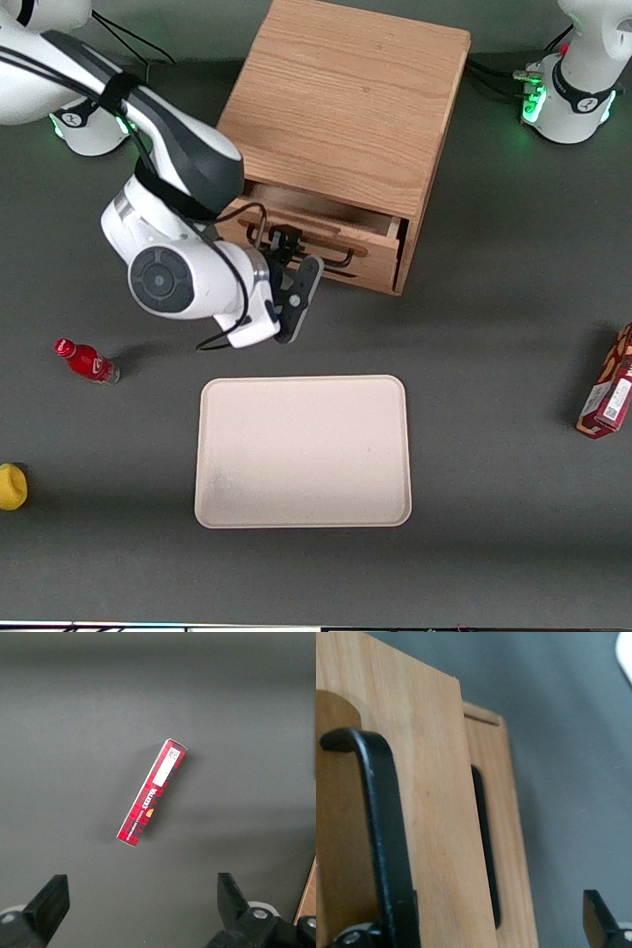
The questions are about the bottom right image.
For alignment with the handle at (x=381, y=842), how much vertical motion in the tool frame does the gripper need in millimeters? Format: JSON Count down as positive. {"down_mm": -42}
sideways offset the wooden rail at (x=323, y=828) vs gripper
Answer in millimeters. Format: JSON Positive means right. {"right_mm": -77}
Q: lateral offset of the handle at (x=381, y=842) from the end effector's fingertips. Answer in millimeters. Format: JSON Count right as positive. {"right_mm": -42}
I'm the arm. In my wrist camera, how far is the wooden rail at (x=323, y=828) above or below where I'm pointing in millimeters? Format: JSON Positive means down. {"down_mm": -43}
